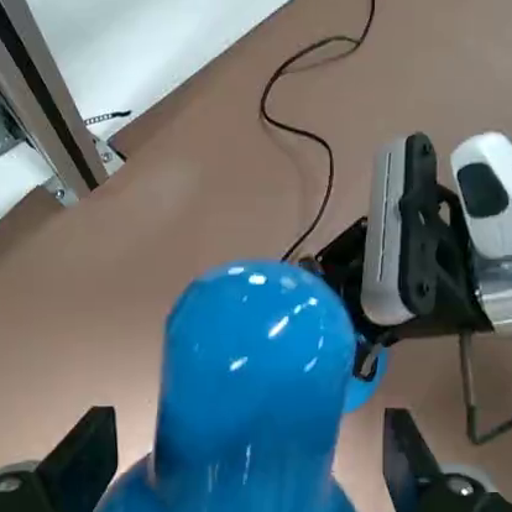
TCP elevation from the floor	29.2 cm
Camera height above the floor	45.6 cm
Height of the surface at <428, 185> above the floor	20.8 cm
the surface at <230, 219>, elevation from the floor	0.0 cm
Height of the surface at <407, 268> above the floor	21.9 cm
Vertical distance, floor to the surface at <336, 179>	0.0 cm
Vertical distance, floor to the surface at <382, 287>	21.1 cm
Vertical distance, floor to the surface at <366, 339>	15.8 cm
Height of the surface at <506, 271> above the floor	20.6 cm
